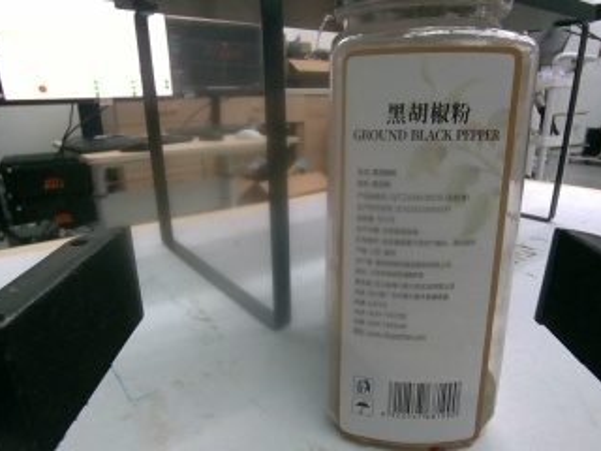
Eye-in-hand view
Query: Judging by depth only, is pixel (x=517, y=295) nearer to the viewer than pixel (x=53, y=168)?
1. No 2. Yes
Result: 2.
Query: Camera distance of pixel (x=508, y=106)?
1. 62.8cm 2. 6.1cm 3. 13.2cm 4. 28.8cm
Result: 3.
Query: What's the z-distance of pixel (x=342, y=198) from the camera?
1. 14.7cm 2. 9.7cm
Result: 1.
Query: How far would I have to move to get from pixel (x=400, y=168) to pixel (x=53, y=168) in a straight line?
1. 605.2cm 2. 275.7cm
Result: 2.
